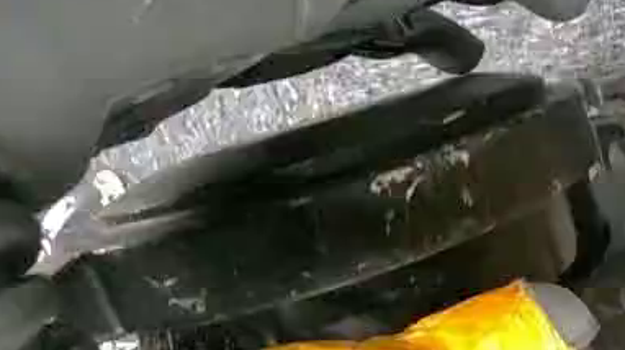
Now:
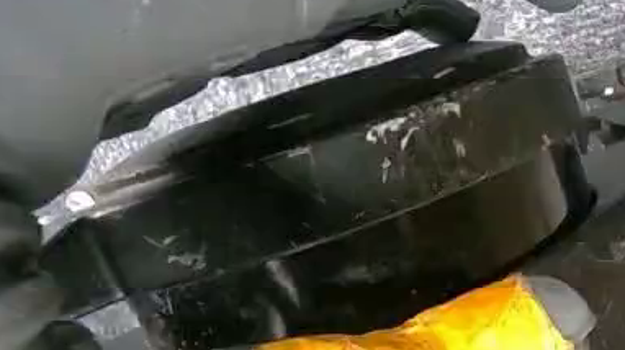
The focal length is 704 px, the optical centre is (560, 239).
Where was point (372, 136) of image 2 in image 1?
[376, 186]
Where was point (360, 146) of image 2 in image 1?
[364, 196]
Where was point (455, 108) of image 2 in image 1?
[463, 157]
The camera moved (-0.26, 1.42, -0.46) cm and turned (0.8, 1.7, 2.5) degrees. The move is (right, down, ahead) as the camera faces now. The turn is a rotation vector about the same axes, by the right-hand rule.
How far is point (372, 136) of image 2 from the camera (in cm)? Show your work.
In image 1: (376, 186)
Lens distortion: small
Corrected for the turn = (376, 186) rotated by (-0.8, -1.7, -2.5) degrees = (352, 204)
Shift in y = 204 - 136 = 68 px
Pixels from centre = 204 - 239 = -35 px
Depth = (focal length * move down - pixels from centre * move ahead) / shift = (704 * 1.42 - (-35) * (-0.46)) / 68 = (999.68 - 16.1) / 68 = 983.58 / 68 = 14.5 cm
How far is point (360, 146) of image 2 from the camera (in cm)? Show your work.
In image 1: (364, 196)
Lens distortion: small
Corrected for the turn = (364, 196) rotated by (-0.8, -1.7, -2.5) degrees = (340, 215)
Shift in y = 215 - 146 = 69 px
Pixels from centre = 215 - 239 = -24 px
Depth = (focal length * move down - pixels from centre * move ahead) / shift = (704 * 1.42 - (-24) * (-0.46)) / 69 = (999.68 - 11.04) / 69 = 988.64 / 69 = 14.3 cm
